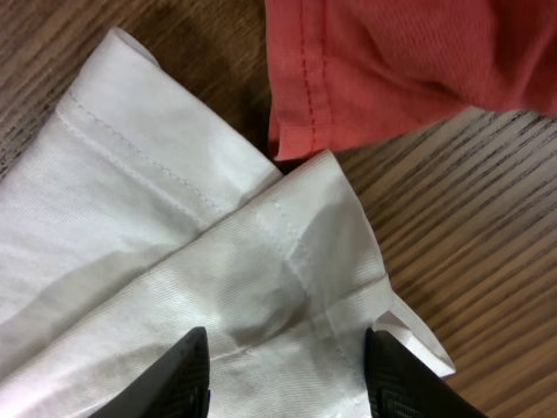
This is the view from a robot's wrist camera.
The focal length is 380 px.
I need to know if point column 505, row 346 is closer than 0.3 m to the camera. yes
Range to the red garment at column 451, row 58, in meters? It's 0.072 m away.
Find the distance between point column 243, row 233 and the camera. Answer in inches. It's roughly 4.3 in from the lens.
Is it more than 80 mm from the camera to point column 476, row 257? yes
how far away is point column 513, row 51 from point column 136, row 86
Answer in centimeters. Roughly 8.6 cm in a straight line.
